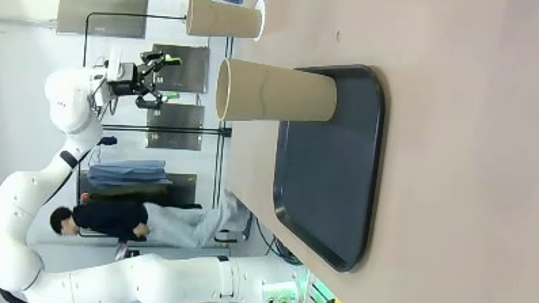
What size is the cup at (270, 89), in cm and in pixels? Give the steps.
Actual span ≈ 16.6 cm
Edges: (217, 89), (336, 89)
Span in the image = 336 - 217 = 119 px
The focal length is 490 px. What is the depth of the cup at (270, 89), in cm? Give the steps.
Depth = focal length * actual span / span in the image = 490 * 16.6 / 119 = 68.4 cm
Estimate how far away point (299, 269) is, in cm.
112.8
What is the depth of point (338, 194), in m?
0.658
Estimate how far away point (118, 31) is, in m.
4.037
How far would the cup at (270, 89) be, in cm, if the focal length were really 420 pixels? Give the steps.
Depth = focal length * actual span / span in the image = 420 * 16.6 / 119 = 58.6 cm
